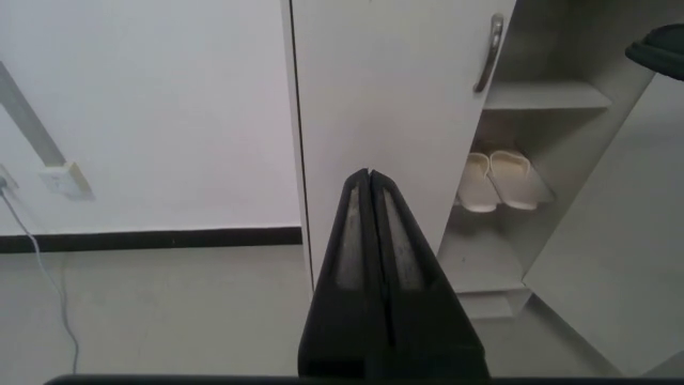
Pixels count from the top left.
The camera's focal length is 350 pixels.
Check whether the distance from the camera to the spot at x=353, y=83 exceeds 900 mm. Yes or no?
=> no
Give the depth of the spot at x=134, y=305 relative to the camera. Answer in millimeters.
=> 884 mm
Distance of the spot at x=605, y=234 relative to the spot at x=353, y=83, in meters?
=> 0.511 m
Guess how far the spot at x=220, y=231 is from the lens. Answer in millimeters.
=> 959 mm
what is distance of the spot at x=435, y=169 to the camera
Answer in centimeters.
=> 52.2 cm
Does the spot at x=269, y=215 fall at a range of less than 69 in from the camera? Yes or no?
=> yes
